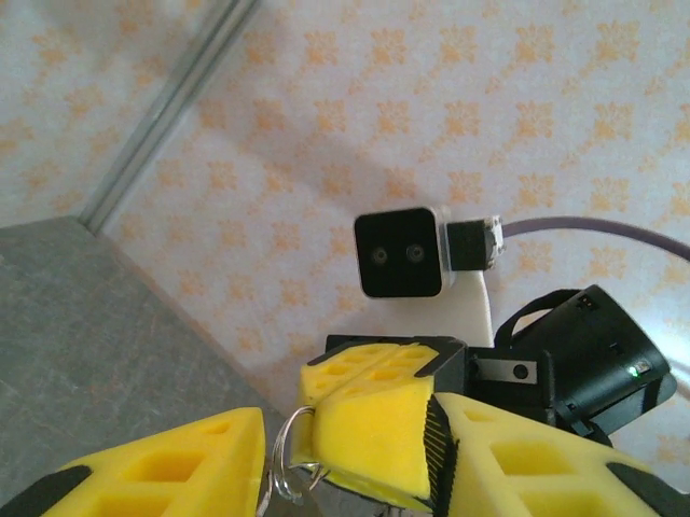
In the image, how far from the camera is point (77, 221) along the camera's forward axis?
69.9 centimetres

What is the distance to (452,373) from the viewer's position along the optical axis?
14.5 centimetres

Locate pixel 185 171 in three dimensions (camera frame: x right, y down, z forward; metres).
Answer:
(-0.251, -0.143, 0.690)

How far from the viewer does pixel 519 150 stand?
1.887 ft

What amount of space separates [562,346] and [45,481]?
229 millimetres

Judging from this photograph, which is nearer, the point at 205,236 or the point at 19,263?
the point at 19,263

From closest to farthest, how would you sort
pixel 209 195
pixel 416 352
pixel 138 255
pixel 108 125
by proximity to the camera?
pixel 416 352 → pixel 108 125 → pixel 209 195 → pixel 138 255

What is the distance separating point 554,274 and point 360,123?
1.159ft

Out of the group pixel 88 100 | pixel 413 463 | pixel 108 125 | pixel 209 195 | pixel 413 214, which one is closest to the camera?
pixel 413 463

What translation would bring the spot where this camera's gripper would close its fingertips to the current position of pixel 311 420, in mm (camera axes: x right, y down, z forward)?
(-9, 11, 26)

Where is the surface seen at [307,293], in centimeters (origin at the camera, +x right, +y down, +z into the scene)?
(-5.2, 5.6, 69.6)

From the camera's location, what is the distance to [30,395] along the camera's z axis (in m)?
0.455

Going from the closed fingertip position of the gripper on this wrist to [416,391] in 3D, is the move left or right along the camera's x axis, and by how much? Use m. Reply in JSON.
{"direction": "right", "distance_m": 0.021}

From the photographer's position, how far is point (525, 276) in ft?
2.017

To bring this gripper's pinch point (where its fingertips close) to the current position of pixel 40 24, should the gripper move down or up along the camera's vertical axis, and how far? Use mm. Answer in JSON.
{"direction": "up", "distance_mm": 265}

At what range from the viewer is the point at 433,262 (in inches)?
7.30

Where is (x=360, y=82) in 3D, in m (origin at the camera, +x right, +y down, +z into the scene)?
(0.030, -0.251, 0.599)

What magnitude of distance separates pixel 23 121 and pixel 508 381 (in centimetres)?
57.1

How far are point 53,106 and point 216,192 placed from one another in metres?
0.246

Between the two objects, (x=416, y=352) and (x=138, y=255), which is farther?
(x=138, y=255)

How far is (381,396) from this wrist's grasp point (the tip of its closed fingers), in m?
0.028

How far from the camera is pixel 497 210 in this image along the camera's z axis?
0.601 m

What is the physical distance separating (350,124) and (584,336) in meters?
0.476

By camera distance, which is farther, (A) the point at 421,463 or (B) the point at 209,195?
(B) the point at 209,195

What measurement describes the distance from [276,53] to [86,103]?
26.4 centimetres

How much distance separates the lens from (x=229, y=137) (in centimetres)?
65.9

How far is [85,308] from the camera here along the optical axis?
0.585 m
